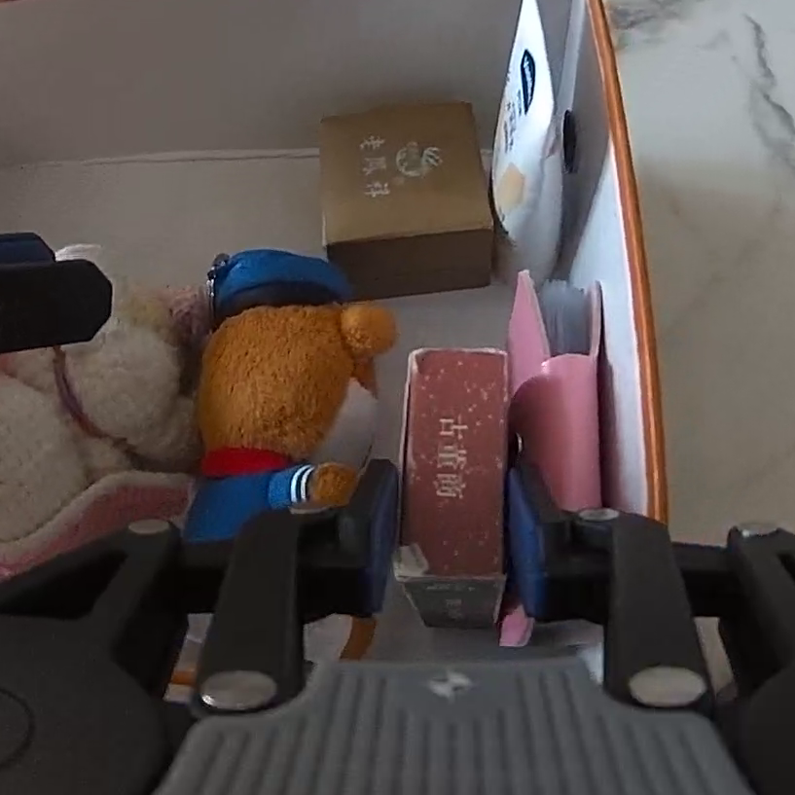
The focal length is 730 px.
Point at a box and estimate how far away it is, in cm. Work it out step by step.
Pixel: (405, 187)
Edges: (395, 107), (414, 294)
Apparent size = √((414 - 395)² + (294 - 107)²) = 188 px
Physical size ≈ 7.0 cm
Distance = focal length · physical size / apparent size = 730 · 7.0 / 188 = 27.2 cm
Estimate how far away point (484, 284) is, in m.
0.273
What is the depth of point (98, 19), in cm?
23.1
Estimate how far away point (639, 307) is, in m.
0.152
